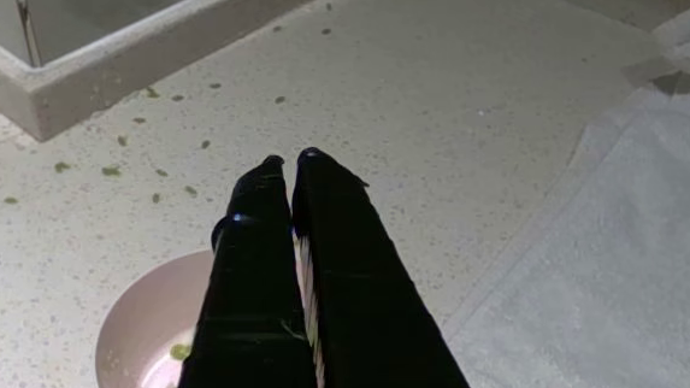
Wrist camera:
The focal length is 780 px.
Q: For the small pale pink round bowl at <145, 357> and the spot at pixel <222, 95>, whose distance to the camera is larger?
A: the spot at pixel <222, 95>
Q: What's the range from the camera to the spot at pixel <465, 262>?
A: 17.2 in
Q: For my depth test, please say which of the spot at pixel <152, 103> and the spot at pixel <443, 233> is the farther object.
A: the spot at pixel <152, 103>
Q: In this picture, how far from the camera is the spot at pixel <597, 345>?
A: 15.6 in
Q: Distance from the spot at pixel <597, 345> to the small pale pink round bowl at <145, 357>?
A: 8.7 in
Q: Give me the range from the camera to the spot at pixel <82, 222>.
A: 17.3 in
